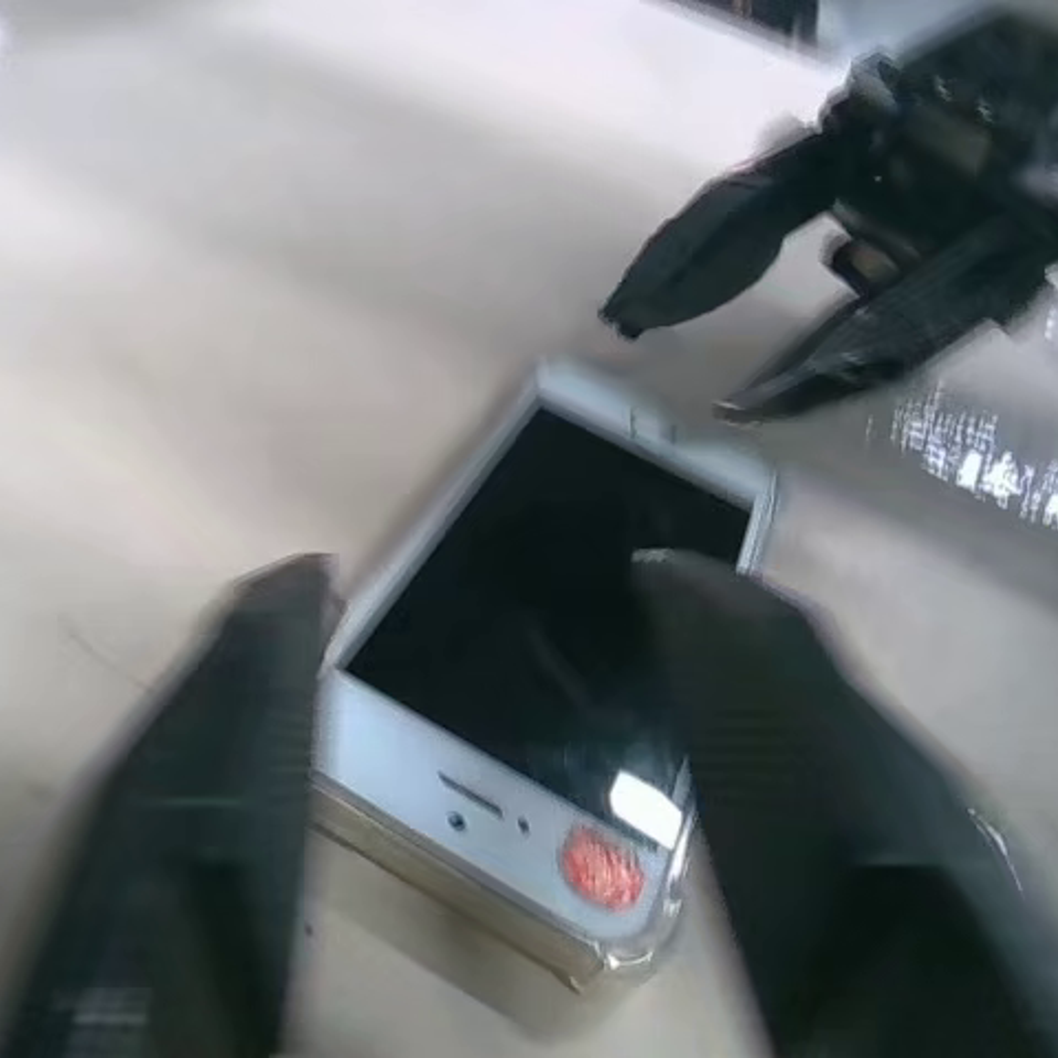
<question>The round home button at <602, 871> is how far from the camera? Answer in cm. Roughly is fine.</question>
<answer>12cm</answer>
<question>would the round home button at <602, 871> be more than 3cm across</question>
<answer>No</answer>
